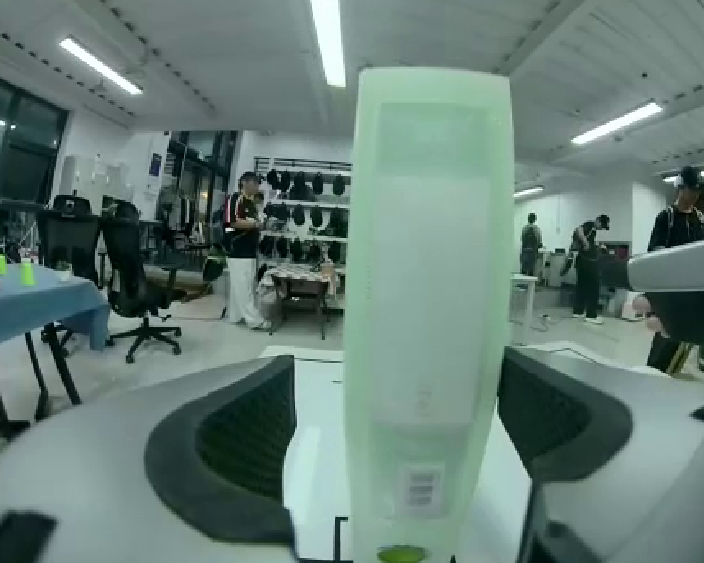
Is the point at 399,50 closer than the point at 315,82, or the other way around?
the point at 399,50

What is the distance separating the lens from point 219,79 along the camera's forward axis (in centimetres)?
236.9

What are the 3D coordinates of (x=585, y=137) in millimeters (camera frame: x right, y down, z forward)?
(2644, -1573, 1745)

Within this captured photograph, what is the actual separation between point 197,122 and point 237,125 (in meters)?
0.692

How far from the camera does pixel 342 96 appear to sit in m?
2.700

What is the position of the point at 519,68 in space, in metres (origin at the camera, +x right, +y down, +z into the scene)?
(1.425, -1.846, 1.345)

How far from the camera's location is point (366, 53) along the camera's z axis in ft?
5.949

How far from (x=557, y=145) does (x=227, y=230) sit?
492.3 centimetres

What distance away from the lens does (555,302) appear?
11.980 feet

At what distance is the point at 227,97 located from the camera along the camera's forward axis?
283.3 cm

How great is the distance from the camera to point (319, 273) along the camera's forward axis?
100.07 inches

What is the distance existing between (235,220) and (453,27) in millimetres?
2653

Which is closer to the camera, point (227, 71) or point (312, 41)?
point (312, 41)

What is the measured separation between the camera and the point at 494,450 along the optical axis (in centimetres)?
25.9

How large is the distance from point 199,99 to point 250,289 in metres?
2.964

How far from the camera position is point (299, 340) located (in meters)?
2.452

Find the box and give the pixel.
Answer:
[424,315]

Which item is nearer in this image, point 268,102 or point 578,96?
point 578,96
